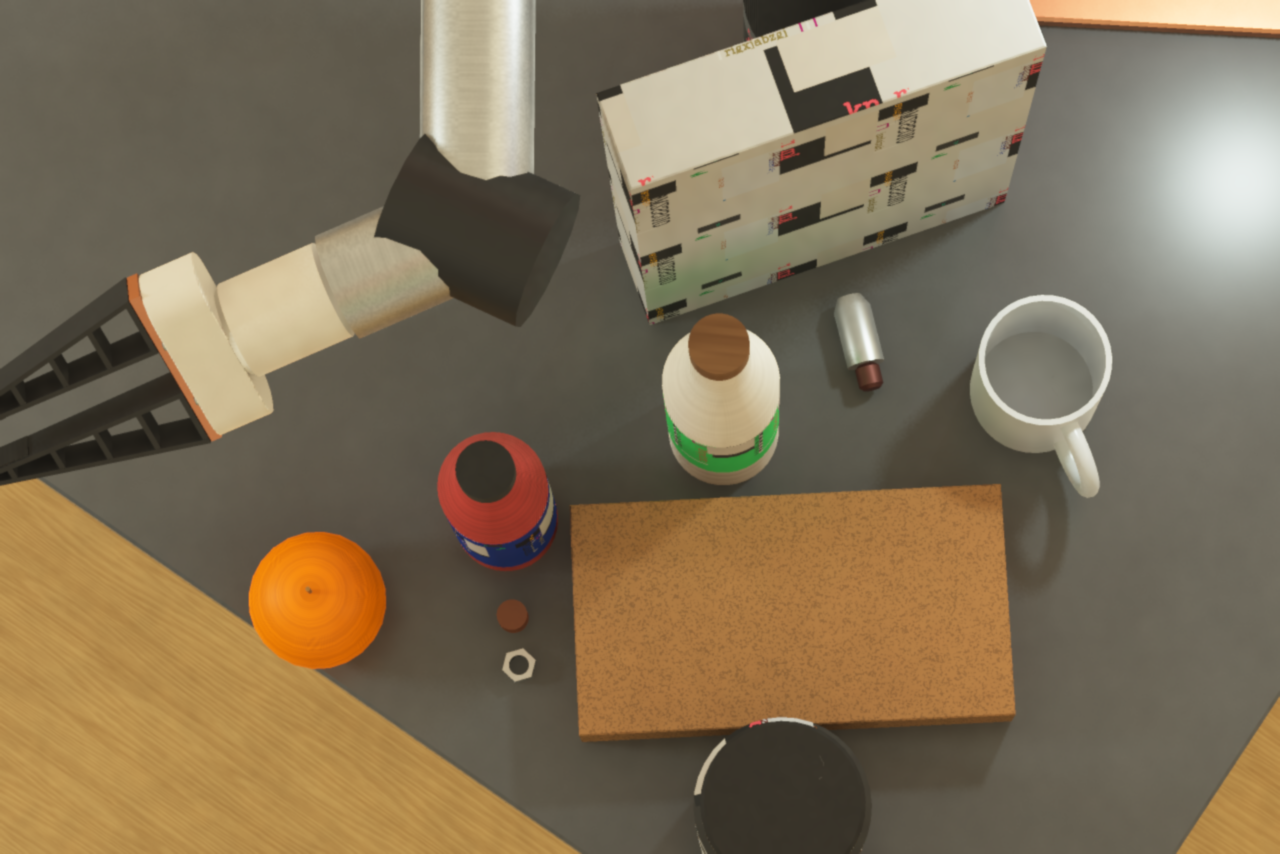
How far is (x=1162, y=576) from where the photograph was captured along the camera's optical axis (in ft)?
6.447

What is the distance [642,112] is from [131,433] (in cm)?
28.7

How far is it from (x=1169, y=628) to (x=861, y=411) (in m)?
0.204

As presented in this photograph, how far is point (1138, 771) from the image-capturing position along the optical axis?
1.946m

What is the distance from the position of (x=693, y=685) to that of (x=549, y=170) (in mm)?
304

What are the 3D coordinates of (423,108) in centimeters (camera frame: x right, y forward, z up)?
(-10.0, 167.8, 14.7)

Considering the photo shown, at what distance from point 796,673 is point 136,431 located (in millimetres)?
399

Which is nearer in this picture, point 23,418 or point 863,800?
point 863,800

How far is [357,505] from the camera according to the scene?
1.987m

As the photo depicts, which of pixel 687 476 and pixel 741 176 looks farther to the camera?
pixel 687 476

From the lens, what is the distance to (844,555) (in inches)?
76.32

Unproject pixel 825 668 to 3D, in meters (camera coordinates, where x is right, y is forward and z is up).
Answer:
(0.098, 1.928, -0.128)

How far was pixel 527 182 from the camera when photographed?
5.475 ft

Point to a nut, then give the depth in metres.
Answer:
(519, 654), 1.960 metres

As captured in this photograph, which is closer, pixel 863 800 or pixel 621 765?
pixel 863 800

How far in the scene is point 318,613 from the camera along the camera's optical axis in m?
1.910

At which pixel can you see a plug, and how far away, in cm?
(859, 340), 197.4 cm

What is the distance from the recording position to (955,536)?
1938 millimetres

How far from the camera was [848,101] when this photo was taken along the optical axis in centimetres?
170.9
